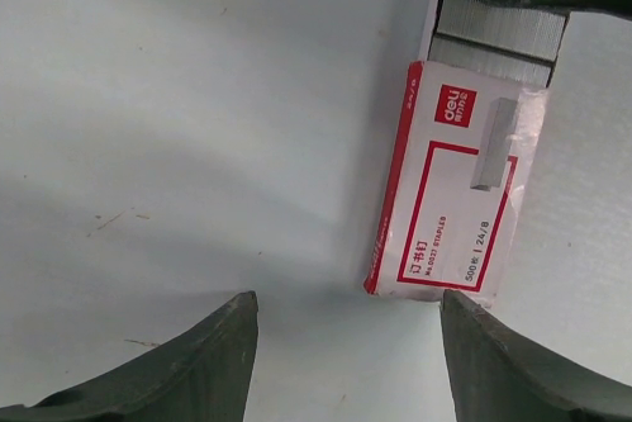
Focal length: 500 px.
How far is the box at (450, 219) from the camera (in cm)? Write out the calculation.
Real span ≈ 6.6 cm
Edge pixels: (434, 300), (480, 75)
Apparent span = sqrt((480 - 434)^2 + (300 - 75)^2) = 230 px
Depth = focal length * real span / apparent span = 500 * 6.6 / 230 = 14.3 cm
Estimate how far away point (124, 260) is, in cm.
14.1
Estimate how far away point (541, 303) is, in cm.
17.0
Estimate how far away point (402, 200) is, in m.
0.14
